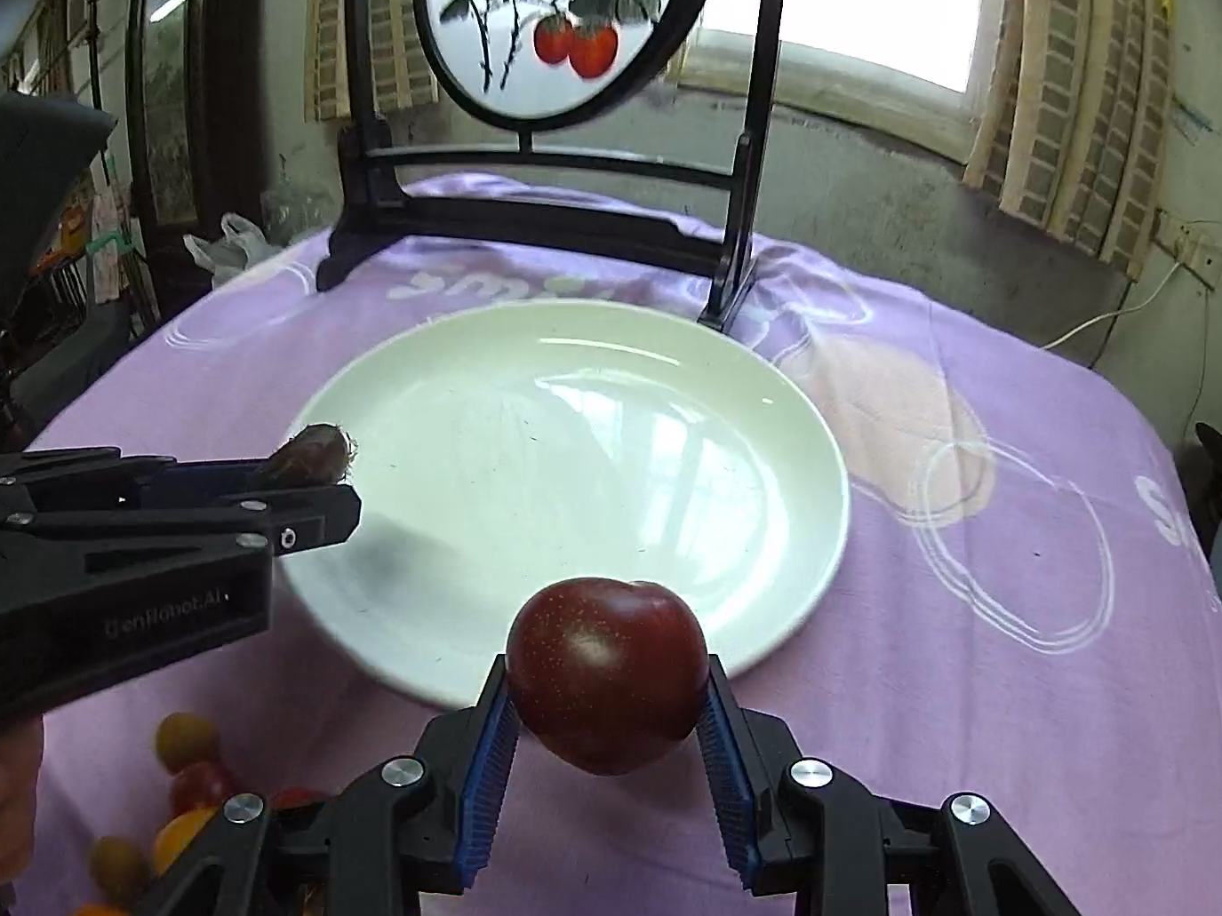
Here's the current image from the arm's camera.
the dark red plum grip opening = 39 mm
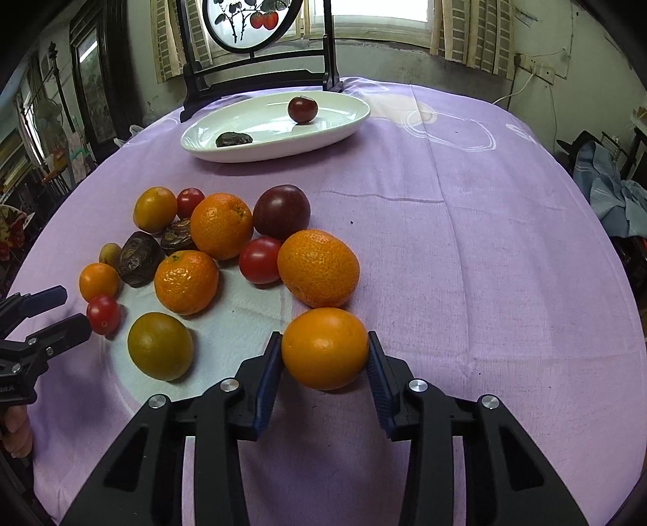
the smooth orange grip opening = 37 mm
